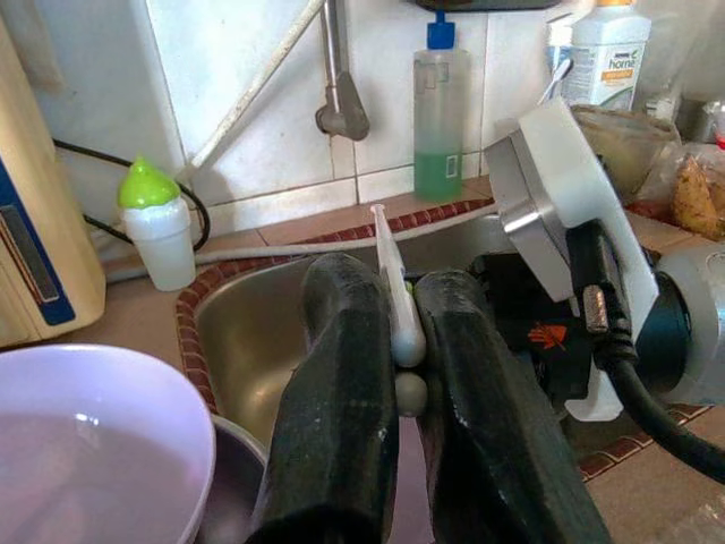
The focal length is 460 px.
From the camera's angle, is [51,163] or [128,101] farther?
[128,101]

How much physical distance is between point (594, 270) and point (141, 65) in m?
0.45

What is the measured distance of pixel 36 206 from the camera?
0.946 feet

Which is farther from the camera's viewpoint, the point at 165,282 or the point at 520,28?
the point at 520,28

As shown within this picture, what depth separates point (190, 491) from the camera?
0.631 ft

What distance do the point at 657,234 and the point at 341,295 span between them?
504mm

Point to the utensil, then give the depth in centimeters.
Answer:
[385, 255], 11.7 centimeters

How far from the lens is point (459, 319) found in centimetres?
7.6

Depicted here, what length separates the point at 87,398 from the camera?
8.85 inches

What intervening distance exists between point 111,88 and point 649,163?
1.850 ft

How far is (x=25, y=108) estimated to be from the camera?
29.9 centimetres

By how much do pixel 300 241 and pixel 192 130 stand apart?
15.5 centimetres

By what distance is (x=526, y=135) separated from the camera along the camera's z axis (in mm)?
130

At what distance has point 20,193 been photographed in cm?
28.0

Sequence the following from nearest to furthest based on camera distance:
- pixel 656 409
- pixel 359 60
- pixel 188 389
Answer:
pixel 656 409 → pixel 188 389 → pixel 359 60

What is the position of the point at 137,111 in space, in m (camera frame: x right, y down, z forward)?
(-0.217, -0.152, 0.429)

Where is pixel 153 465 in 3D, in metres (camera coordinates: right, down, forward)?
(-0.100, 0.091, 0.213)

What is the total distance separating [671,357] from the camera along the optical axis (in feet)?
0.51
